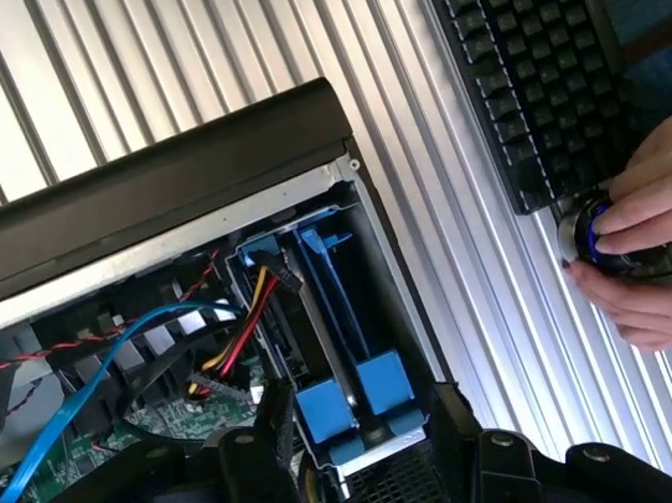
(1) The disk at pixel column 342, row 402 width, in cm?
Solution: 2.2cm.
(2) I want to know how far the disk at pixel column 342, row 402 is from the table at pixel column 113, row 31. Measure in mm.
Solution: 317mm.
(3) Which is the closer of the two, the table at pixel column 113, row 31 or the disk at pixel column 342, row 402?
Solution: The disk.
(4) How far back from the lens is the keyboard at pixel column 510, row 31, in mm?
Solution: 370mm.
